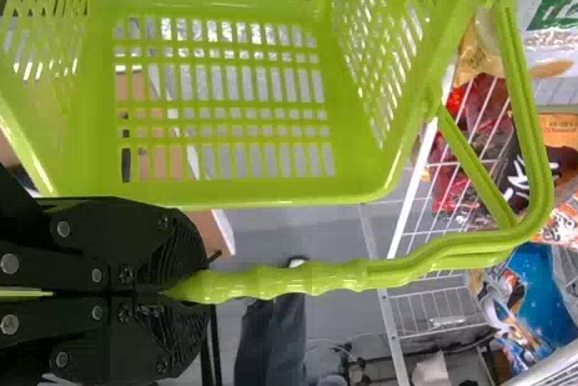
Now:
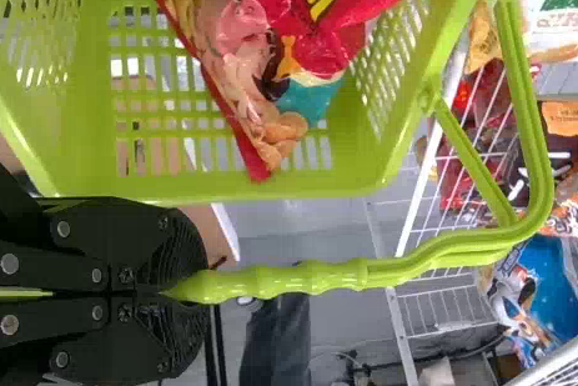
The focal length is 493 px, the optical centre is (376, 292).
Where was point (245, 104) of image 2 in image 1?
moved
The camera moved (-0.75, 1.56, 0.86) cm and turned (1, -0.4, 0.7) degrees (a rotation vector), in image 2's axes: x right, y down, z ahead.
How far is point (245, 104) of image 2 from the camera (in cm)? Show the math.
Match in image 1: it moved, so can't triangulate
Depth ~ 31.9 cm
